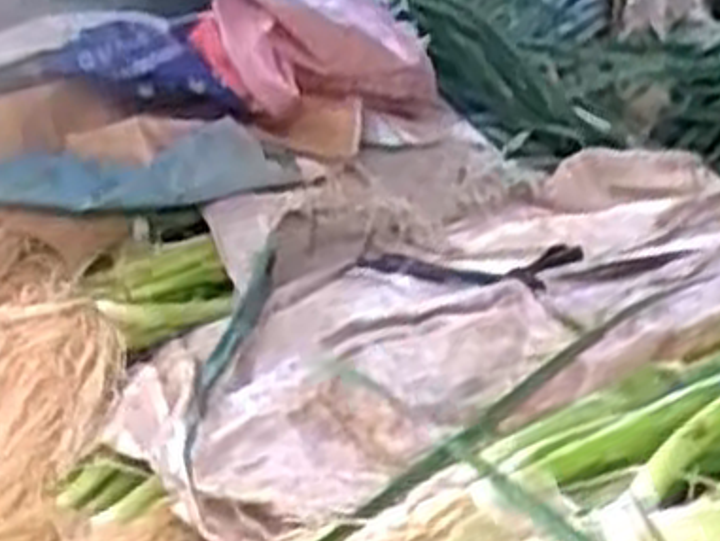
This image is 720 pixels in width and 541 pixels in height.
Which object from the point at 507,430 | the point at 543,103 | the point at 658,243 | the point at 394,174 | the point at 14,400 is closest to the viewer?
the point at 507,430

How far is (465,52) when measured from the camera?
3.786ft

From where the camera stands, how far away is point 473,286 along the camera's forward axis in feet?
2.618

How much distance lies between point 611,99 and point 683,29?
29.3 cm

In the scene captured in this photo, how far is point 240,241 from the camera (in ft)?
2.753

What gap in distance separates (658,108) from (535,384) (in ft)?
3.213

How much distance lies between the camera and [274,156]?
2.924 feet

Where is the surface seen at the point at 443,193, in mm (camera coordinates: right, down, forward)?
(54, -50, 942)

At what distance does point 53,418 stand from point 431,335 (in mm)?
193

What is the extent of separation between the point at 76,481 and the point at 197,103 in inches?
11.23

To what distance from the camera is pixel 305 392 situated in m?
0.671

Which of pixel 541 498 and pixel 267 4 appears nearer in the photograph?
pixel 541 498

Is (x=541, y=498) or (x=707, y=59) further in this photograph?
(x=707, y=59)

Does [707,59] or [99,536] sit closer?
[99,536]

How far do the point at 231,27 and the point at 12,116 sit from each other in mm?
142

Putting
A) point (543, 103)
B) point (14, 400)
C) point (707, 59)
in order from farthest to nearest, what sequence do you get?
point (707, 59), point (543, 103), point (14, 400)

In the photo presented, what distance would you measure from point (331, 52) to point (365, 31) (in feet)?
0.145

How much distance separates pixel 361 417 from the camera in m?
0.677

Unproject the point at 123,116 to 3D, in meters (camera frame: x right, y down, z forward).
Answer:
(-0.143, -0.093, 0.875)

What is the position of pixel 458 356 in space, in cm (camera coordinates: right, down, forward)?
(4.9, 4.3, 73.0)

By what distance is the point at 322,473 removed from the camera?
0.636m

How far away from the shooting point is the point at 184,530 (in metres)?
0.625

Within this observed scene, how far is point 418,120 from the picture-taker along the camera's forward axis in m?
1.048
